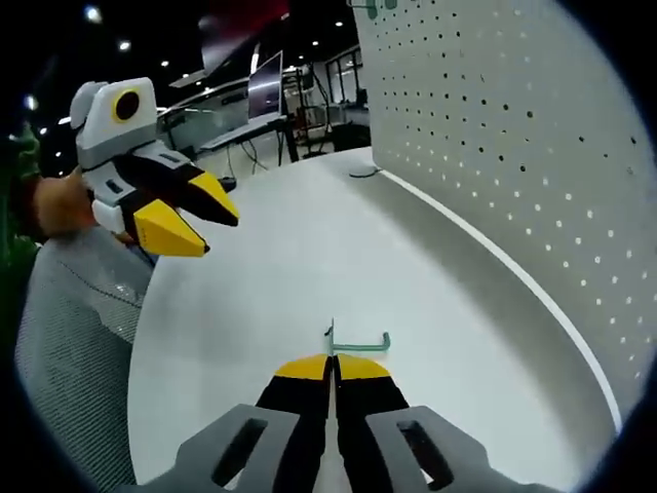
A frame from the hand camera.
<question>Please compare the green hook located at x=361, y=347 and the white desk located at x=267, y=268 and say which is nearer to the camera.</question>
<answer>the green hook</answer>
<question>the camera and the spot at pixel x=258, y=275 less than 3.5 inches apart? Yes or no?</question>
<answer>no</answer>
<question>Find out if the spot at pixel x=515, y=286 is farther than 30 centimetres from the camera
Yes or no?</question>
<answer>no</answer>
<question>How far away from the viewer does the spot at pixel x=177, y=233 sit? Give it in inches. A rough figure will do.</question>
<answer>4 inches</answer>
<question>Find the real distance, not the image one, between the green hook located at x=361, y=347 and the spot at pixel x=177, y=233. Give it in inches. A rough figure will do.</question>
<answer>6 inches</answer>
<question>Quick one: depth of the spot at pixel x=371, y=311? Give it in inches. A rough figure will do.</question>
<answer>7 inches</answer>
